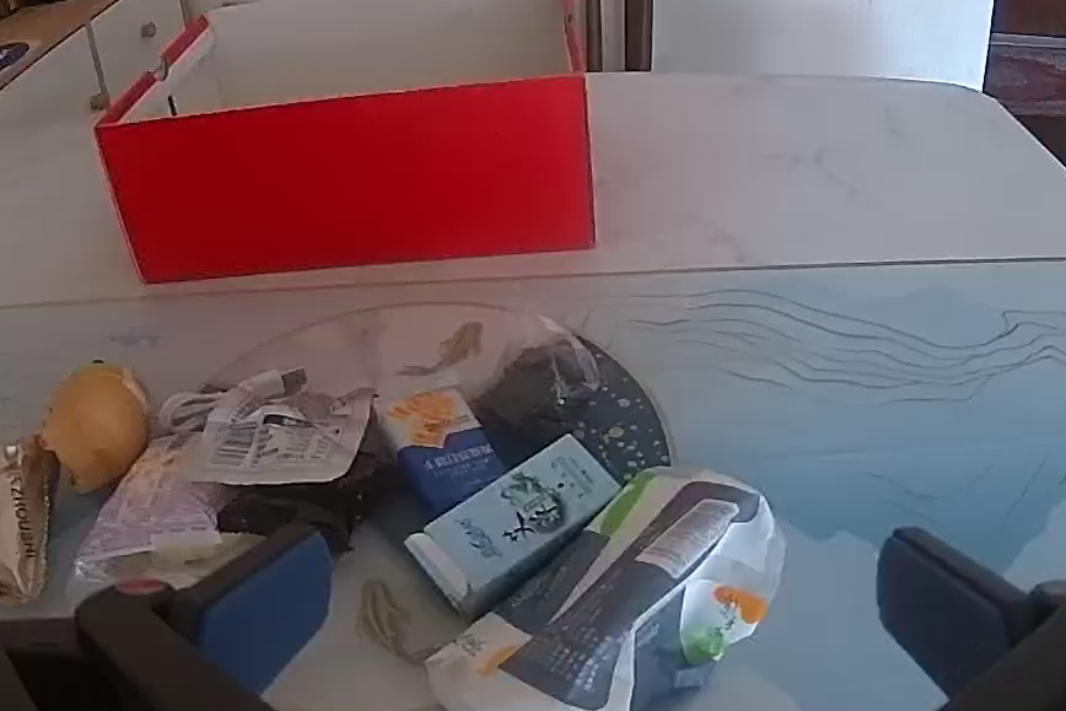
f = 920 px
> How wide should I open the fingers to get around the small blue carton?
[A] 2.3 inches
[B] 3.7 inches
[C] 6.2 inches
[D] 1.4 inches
[D]
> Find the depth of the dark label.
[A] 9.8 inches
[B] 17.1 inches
[A]
